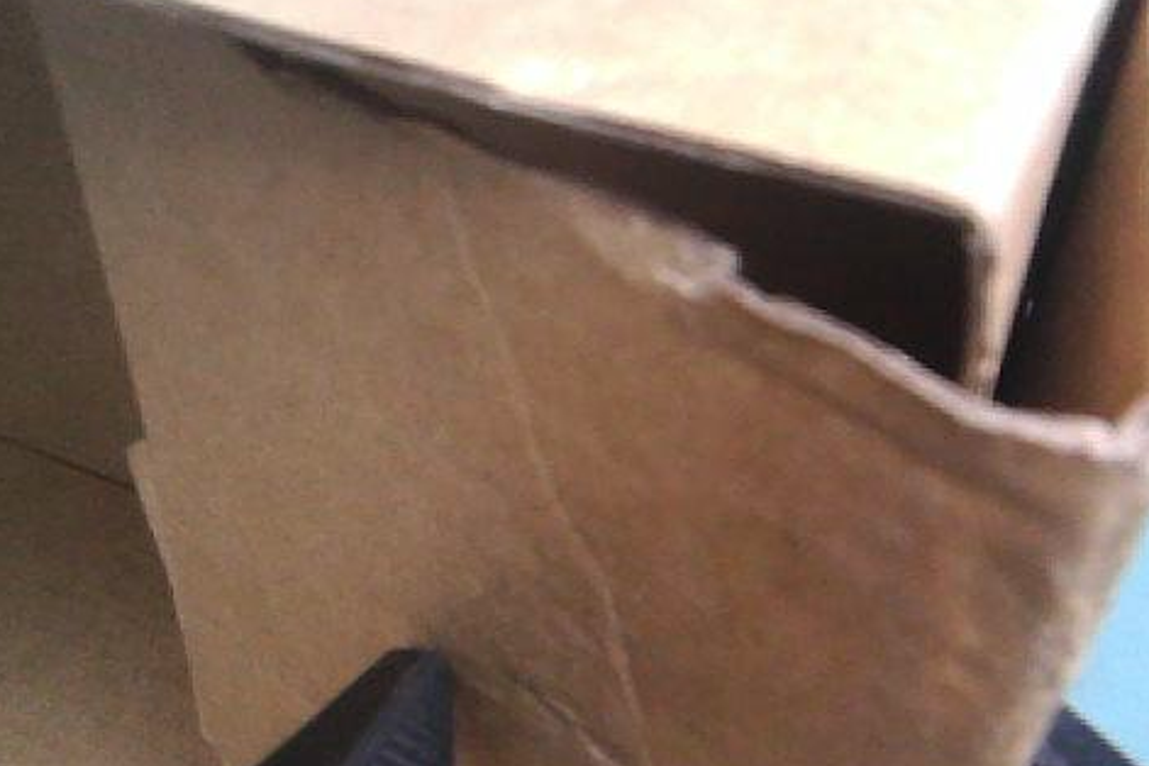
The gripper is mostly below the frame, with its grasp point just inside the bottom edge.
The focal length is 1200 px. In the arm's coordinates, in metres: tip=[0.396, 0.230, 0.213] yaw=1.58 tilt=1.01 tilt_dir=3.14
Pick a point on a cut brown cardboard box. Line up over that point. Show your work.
Cut brown cardboard box: at (508, 415)
Spot straight below the gripper: (701, 738)
Gap right in the image ≈ -0.017 m
Gap up in the image ≈ 0.010 m
Image right, in the arm's axes = (cos(yaw), sin(yaw)) = (cos(1.58), sin(1.58)) = (-0.009, 1.000)
Image up, in the arm's axes = (-sin(yaw), cos(yaw)) = (-1.000, -0.009)
Move = gap right × image right + gap up × image up = -0.017 × (-0.009, 1.000) + 0.010 × (-1.000, -0.009) = (-0.010, -0.017) m
Goal = tip + move = (0.396, 0.230) + (-0.010, -0.017) = (0.386, 0.213) m
Length of the move = √((-0.010)² + (-0.017)²) = 0.01972 m
Lined up before moving (within 0.02 m)? 0.01972 < 0.02, so yes
